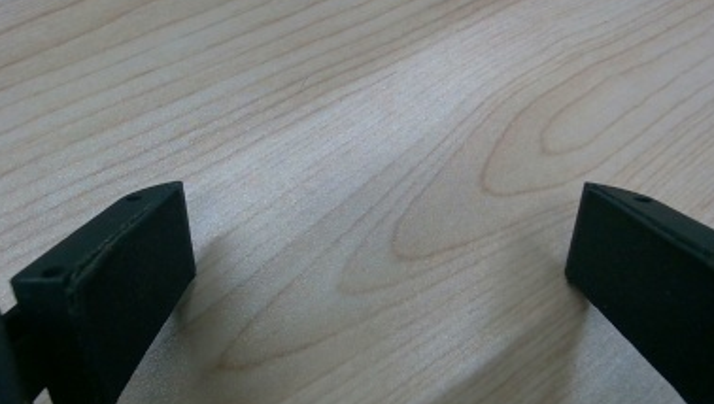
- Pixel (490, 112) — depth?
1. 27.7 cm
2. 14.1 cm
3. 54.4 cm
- 2
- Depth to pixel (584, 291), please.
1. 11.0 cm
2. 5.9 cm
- 1
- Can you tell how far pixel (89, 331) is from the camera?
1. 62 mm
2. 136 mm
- 1
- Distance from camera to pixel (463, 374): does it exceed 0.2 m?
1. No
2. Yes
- 1
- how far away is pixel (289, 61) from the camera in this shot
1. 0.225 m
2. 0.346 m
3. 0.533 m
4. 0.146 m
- 4
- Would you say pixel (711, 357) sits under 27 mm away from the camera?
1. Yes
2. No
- 2
